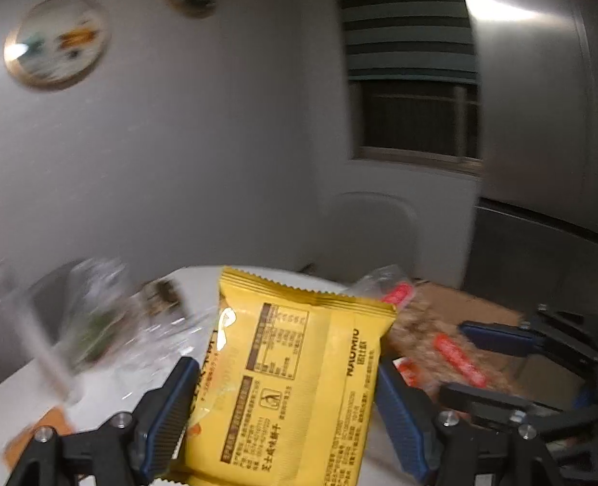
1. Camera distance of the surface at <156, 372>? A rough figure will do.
45 centimeters
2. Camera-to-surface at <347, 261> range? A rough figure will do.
124 centimeters
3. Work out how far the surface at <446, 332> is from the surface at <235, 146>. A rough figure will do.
146 centimeters
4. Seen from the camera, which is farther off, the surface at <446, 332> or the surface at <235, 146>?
The surface at <235, 146>
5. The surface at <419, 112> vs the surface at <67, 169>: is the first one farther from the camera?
Yep
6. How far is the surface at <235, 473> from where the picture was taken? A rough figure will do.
8 centimeters
